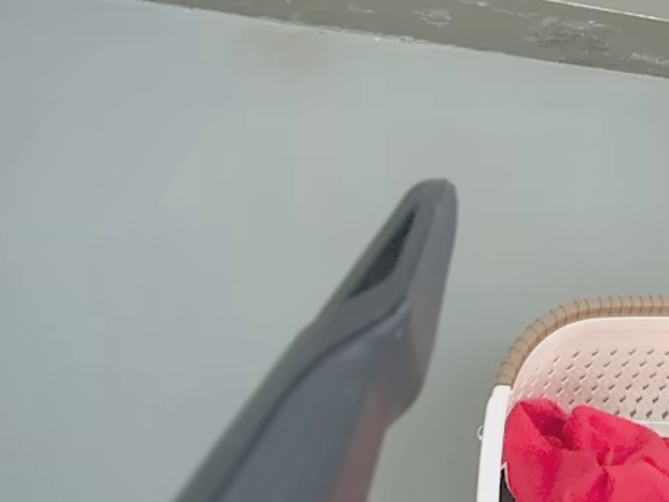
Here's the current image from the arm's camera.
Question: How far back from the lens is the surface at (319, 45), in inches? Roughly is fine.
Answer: 26 in.

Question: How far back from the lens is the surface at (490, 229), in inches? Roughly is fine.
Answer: 22 in.

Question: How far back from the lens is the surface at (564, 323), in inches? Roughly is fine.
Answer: 15 in.

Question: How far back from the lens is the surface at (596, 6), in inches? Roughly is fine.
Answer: 24 in.

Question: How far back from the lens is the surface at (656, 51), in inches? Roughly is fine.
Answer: 25 in.

